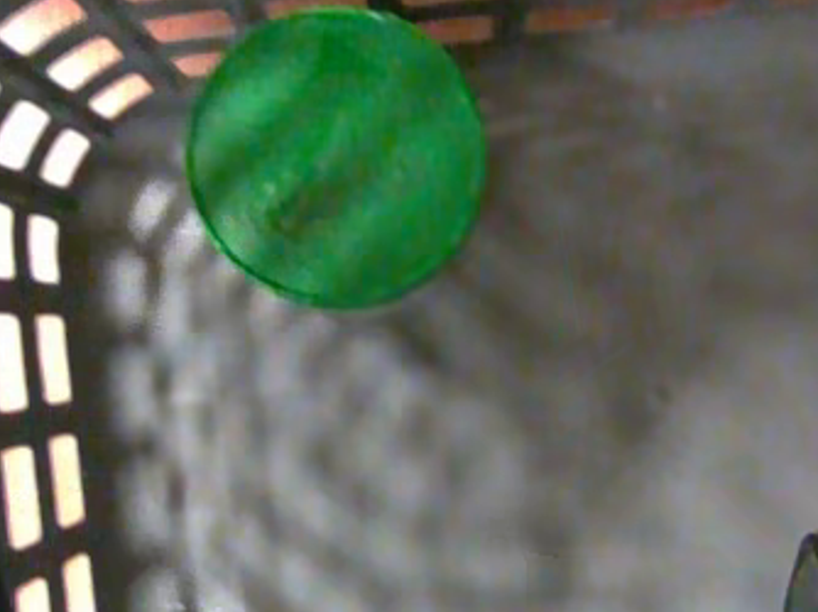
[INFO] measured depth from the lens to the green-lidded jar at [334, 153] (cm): 16.8
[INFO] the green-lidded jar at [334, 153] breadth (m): 0.063
